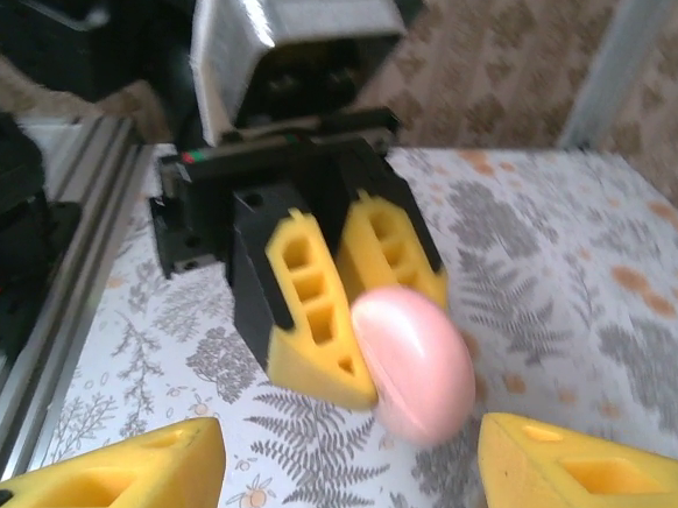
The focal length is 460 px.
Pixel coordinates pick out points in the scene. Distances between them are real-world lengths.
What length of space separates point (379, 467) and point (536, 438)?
10.71 inches

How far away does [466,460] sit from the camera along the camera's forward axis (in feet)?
1.080

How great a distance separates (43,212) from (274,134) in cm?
35.0

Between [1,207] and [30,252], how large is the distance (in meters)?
0.065

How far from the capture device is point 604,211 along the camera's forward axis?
594mm

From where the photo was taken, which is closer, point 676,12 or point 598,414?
point 598,414

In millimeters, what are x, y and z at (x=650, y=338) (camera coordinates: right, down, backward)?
(304, 82, -432)

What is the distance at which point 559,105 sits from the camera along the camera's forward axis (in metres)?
0.753

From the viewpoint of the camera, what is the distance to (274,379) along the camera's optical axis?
6.13 inches

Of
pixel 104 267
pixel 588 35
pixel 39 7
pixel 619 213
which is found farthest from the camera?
pixel 588 35

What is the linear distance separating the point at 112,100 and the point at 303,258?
63.4cm

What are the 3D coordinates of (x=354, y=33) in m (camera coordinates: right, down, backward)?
(0.004, -0.051, -0.106)

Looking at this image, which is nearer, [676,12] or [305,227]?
[305,227]

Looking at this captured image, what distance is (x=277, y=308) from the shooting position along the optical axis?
5.32 inches

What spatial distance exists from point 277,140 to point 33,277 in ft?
1.204

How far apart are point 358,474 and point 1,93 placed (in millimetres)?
679

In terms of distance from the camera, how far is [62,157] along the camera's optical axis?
1.909 feet

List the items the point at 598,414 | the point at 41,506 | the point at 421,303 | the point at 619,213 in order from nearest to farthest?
1. the point at 41,506
2. the point at 421,303
3. the point at 598,414
4. the point at 619,213

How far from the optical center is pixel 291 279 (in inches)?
5.48

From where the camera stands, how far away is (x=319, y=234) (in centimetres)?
14.6

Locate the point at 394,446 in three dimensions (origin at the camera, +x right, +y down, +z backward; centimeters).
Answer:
(4.1, 14.3, -33.4)

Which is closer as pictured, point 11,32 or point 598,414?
point 11,32

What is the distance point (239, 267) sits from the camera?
154mm
